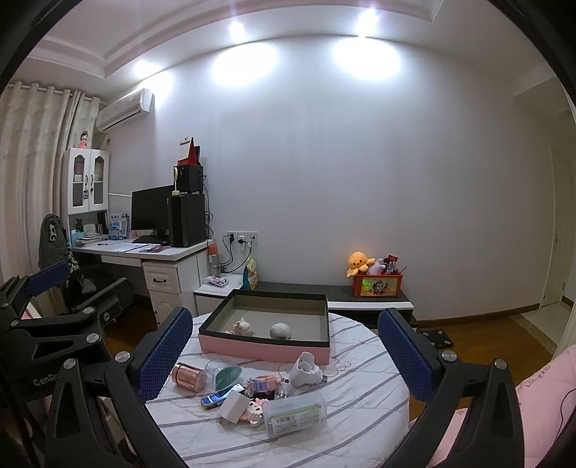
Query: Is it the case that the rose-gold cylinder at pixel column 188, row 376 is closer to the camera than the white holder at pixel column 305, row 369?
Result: Yes
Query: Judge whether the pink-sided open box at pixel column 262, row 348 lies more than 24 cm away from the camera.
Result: Yes
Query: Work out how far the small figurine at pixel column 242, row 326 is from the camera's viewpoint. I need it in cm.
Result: 47.3 cm
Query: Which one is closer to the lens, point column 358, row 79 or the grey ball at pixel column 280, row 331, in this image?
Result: The grey ball at pixel column 280, row 331
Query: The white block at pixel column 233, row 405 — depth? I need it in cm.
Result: 25.6 cm
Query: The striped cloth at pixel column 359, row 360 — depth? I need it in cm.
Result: 39.5 cm
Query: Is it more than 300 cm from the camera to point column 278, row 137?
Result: No
